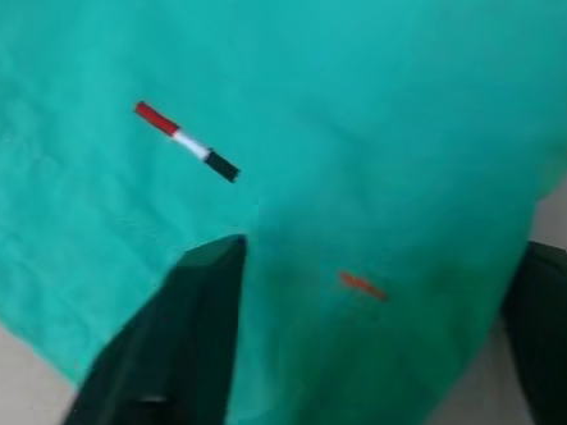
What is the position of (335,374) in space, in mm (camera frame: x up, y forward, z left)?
(-31, 94, -10)

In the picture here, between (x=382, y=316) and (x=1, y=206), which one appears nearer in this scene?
(x=382, y=316)

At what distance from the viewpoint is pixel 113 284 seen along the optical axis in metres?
0.115

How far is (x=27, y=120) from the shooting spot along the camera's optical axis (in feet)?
0.416

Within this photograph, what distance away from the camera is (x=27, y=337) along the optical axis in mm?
122

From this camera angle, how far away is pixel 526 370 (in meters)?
0.079

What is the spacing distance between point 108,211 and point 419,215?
7.0cm

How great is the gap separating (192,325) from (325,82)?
0.186 feet

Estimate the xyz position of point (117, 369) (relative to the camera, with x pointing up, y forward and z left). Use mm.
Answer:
(-21, 66, 22)

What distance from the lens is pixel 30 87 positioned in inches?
5.03

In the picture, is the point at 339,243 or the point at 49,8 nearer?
the point at 339,243

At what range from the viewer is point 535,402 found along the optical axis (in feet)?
0.253

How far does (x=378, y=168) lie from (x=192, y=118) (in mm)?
44

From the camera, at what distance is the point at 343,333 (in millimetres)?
95

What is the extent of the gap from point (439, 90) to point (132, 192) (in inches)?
2.76

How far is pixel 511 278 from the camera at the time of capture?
0.085 metres

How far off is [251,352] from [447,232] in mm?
46

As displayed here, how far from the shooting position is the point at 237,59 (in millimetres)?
111

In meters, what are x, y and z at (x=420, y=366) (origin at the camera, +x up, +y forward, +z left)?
(-0.028, 0.090, -0.025)

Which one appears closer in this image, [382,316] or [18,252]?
[382,316]

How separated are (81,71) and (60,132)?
0.015 meters
